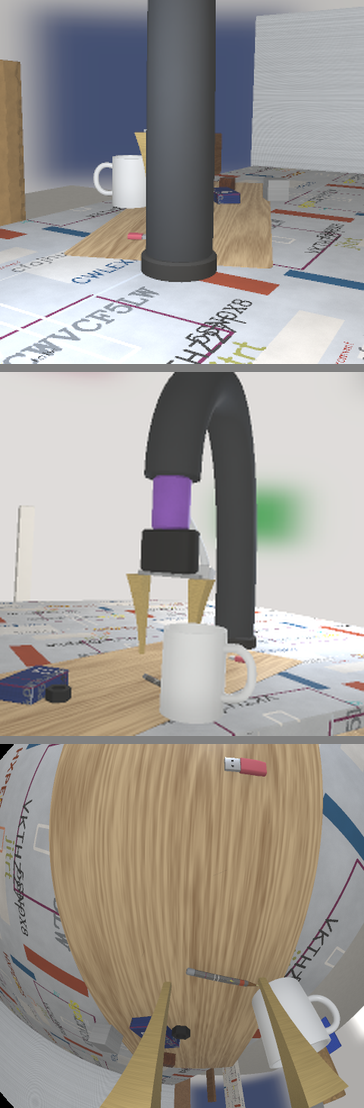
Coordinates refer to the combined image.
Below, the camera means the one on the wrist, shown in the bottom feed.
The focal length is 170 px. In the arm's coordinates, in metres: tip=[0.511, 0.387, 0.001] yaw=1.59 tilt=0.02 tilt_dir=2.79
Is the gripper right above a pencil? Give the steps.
Pencil: at (218, 977)
Spot straight below the gripper: (213, 960)
Error right in the picture ≈ 0.007 m
Error up in the picture ≈ -0.019 m
Picture right, in the arm's axes = (cos(yaw), sin(yaw)) = (cos(1.59), sin(1.59)) = (-0.019, 1.000)
Picture up, in the arm's axes = (-sin(yaw), cos(yaw)) = (-1.000, -0.019)
Move = error right × picture right + error up × picture up = 0.007 × (-0.019, 1.000) + (-0.019) × (-1.000, -0.019) = (0.019, 0.007) m
New position = tip + move = (0.511, 0.387) + (0.019, 0.007) = (0.530, 0.394) m
Distance to move = √(0.019² + 0.007²) = 0.02025 m
Lined up (within 0.02 m)? 0.02025 ≥ 0.02, so no
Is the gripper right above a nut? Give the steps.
Nut: at (180, 1031)
Spot straight below the gripper: (213, 960)
Error right in the picture ≈ -0.048 m
Error up in the picture ≈ -0.131 m
Picture right, in the arm's axes = (cos(yaw), sin(yaw)) = (cos(1.59), sin(1.59)) = (-0.019, 1.000)
Picture up, in the arm's axes = (-sin(yaw), cos(yaw)) = (-1.000, -0.019)
Move = error right × picture right + error up × picture up = -0.048 × (-0.019, 1.000) + (-0.131) × (-1.000, -0.019) = (0.132, -0.046) m
New position = tip + move = (0.511, 0.387) + (0.132, -0.046) = (0.643, 0.341) m
Distance to move = √(0.132² + (-0.046)²) = 0.140 m
Lined up (within 0.02 m)? 0.140 ≥ 0.02, so no
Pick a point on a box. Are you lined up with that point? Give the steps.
Box: at (141, 1027)
Spot straight below the gripper: (213, 960)
Error right in the picture ≈ -0.102 m
Error up in the picture ≈ -0.109 m
Picture right, in the arm's axes = (cos(yaw), sin(yaw)) = (cos(1.59), sin(1.59)) = (-0.019, 1.000)
Picture up, in the arm's axes = (-sin(yaw), cos(yaw)) = (-1.000, -0.019)
Move = error right × picture right + error up × picture up = -0.102 × (-0.019, 1.000) + (-0.109) × (-1.000, -0.019) = (0.111, -0.100) m
New position = tip + move = (0.511, 0.387) + (0.111, -0.100) = (0.622, 0.287) m
Distance to move = √(0.111² + (-0.100)²) = 0.149 m
Lined up (within 0.02 m)? 0.149 ≥ 0.02, so no
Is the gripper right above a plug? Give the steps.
Plug: at (246, 766)
Spot straight below the gripper: (213, 960)
Error right in the picture ≈ 0.025 m
Error up in the picture ≈ 0.178 m
Picture right, in the arm's axes = (cos(yaw), sin(yaw)) = (cos(1.59), sin(1.59)) = (-0.019, 1.000)
Picture up, in the arm's axes = (-sin(yaw), cos(yaw)) = (-1.000, -0.019)
Move = error right × picture right + error up × picture up = 0.025 × (-0.019, 1.000) + 0.178 × (-1.000, -0.019) = (-0.178, 0.022) m
New position = tip + move = (0.511, 0.387) + (-0.178, 0.022) = (0.333, 0.409) m
Distance to move = √((-0.178)² + 0.022²) = 0.179 m
Lined up (within 0.02 m)? 0.179 ≥ 0.02, so no
